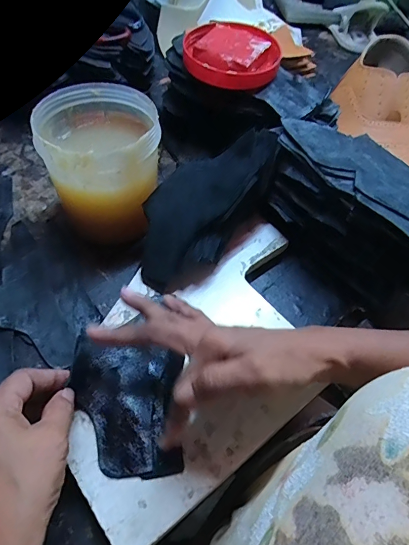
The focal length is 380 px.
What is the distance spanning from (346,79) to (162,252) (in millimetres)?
427

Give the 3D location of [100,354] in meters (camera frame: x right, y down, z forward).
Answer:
(-0.089, 0.070, 0.327)

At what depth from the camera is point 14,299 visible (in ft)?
1.25

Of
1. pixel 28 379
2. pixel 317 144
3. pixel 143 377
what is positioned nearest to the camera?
pixel 28 379

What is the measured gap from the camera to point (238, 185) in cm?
37.5

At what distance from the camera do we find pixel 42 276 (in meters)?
0.40

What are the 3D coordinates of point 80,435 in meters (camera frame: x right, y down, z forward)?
(-0.096, 0.126, 0.296)

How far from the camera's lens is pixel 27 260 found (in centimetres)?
41.2

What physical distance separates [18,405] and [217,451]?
0.15 m

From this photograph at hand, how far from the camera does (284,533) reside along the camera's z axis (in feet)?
0.58

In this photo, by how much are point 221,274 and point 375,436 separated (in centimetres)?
24.2

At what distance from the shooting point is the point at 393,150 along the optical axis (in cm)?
55.9

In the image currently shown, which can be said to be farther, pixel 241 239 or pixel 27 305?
pixel 241 239

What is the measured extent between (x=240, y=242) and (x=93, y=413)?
0.752ft

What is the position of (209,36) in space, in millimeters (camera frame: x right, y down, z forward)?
(7, -292, 473)

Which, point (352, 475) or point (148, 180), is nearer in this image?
point (352, 475)

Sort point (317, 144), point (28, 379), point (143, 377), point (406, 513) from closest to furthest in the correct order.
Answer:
point (406, 513), point (28, 379), point (143, 377), point (317, 144)

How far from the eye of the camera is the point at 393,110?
0.55m

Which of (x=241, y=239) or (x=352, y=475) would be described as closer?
(x=352, y=475)

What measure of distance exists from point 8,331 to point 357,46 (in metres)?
0.80

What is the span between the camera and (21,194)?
0.48 metres

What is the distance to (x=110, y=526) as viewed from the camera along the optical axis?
263 mm

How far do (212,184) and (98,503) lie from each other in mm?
288
